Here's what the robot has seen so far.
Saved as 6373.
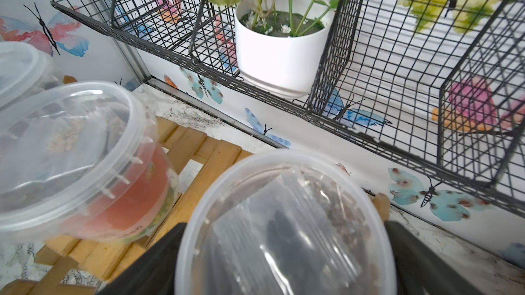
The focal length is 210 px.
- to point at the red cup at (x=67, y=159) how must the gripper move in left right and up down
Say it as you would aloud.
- left: four inches / up: one inch
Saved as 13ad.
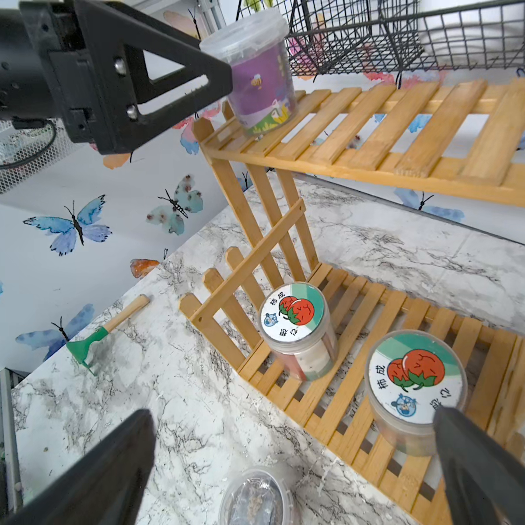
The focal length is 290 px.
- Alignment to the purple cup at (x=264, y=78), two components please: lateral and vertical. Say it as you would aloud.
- left: one inch / up: four inches
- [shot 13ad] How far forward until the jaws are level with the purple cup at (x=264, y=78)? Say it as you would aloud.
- eight inches
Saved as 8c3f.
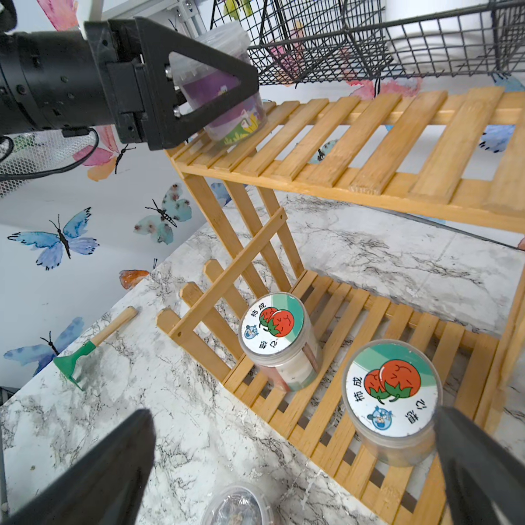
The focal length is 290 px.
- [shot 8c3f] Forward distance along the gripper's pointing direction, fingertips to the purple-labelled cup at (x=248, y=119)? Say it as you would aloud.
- eight inches
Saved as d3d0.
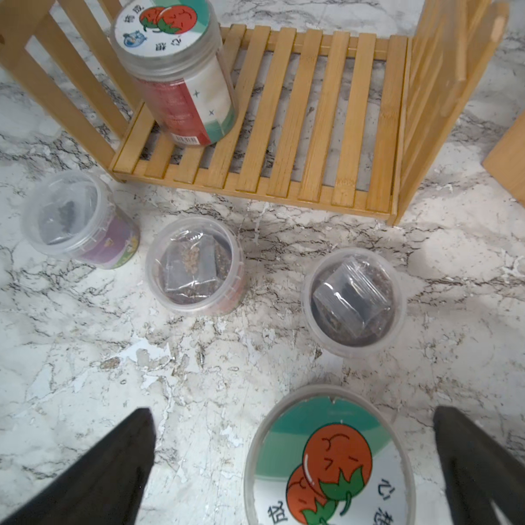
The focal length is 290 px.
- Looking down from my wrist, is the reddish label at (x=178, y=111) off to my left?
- yes
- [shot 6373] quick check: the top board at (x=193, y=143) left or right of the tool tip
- left
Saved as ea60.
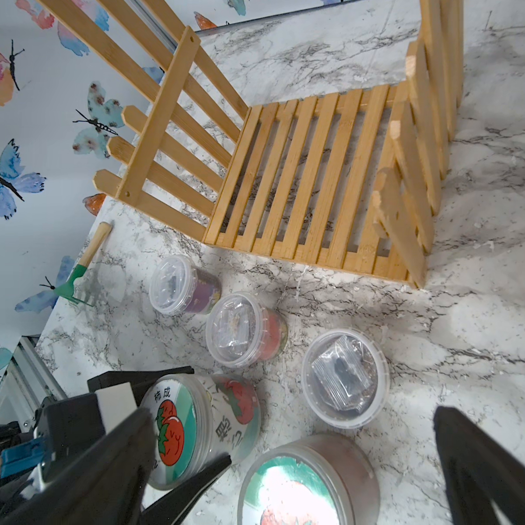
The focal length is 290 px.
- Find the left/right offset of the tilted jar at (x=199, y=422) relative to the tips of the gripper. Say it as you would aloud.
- left: three inches
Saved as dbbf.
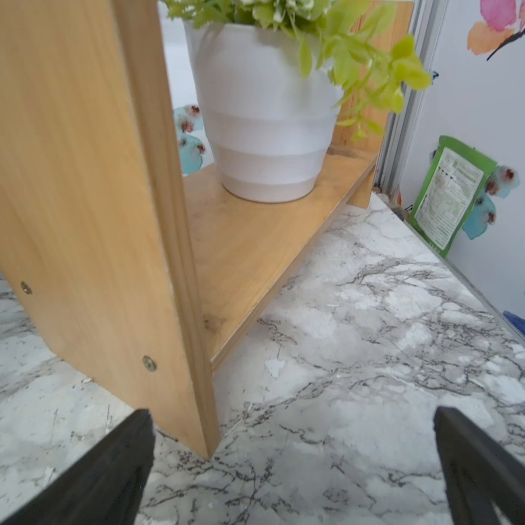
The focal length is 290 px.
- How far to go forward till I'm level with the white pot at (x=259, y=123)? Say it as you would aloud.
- six inches
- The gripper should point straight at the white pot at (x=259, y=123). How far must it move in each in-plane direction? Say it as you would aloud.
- left: one inch / up: three inches
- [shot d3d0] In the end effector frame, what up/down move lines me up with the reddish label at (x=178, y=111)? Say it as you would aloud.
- up: three inches
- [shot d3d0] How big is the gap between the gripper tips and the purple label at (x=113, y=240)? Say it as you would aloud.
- nine inches
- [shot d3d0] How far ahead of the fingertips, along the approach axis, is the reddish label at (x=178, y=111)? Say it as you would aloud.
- nine inches
